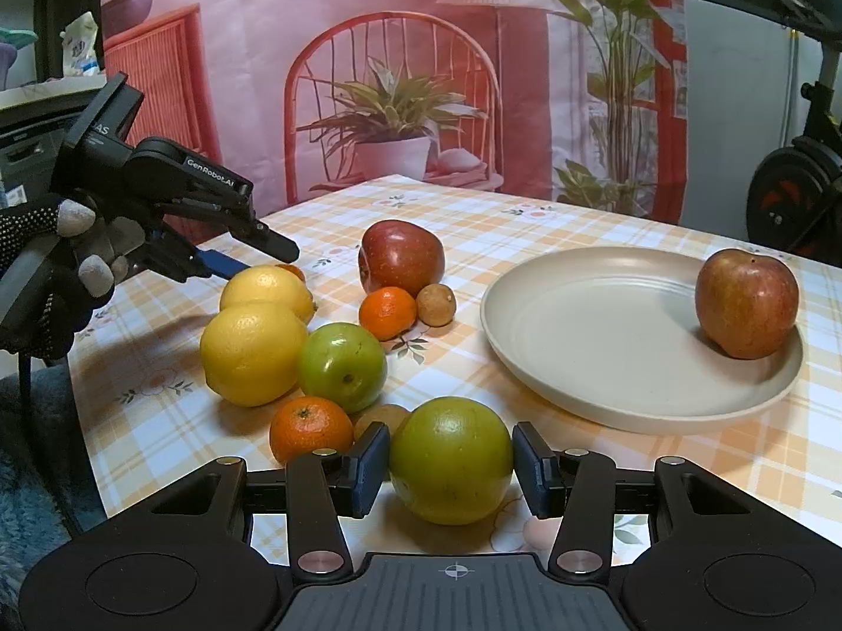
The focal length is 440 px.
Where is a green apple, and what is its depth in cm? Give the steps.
Location: (342, 363)
Edge pixels: (303, 346), (384, 383)
Size in the image = √((384 - 303)² + (383 - 346)²) = 89 px
Physical size ≈ 4.3 cm
Distance from the camera = focal length × physical size / size in the image = 440 × 4.3 / 89 = 21.3 cm
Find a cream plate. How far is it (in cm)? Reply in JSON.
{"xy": [597, 329], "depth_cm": 26.0}
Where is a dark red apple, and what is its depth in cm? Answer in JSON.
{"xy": [744, 294], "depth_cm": 19.2}
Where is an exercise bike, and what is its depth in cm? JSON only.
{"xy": [810, 188], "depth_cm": 87.1}
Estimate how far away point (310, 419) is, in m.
0.174
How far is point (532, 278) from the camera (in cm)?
29.8
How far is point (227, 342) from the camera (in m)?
0.197
